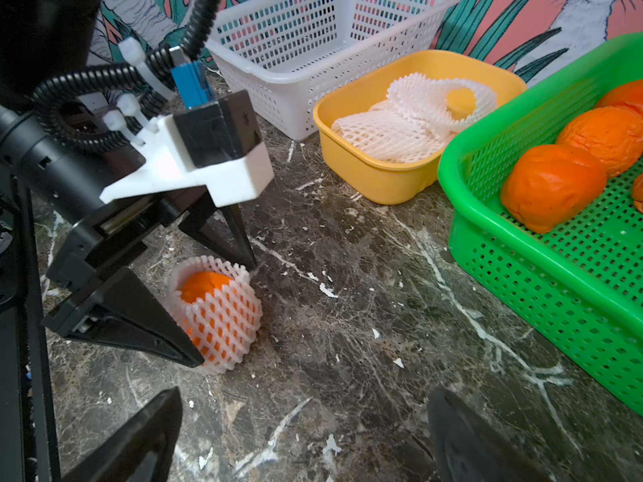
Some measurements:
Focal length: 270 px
(1) What's the spatial distance between the marble table at pixel (358, 292) and the yellow tub at pixel (379, 179)? Roughly is fine. Answer in a sentence.
Solution: The vector from the marble table at pixel (358, 292) to the yellow tub at pixel (379, 179) has a length of 11cm.
(2) How far is the spot at (434, 356) to the spot at (507, 319)? Roughly is fine. Answer in a sentence.
Solution: The segment joining the spot at (434, 356) and the spot at (507, 319) has a length of 8cm.
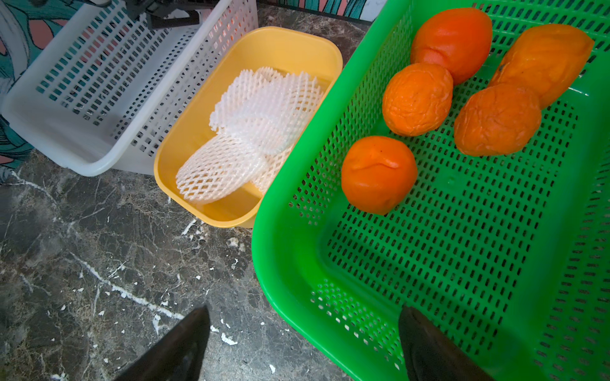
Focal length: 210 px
(3) What's the spatial distance between the yellow tub at pixel (287, 43) and the spot at (487, 103)? Roughly is fine. Answer in a sentence.
Solution: The vector from the yellow tub at pixel (287, 43) to the spot at (487, 103) has a length of 24cm.
(4) How far is the spot at (355, 113) to the spot at (260, 243)? Roughly is fine. Answer in a sentence.
Solution: The segment joining the spot at (355, 113) and the spot at (260, 243) has a length of 15cm.
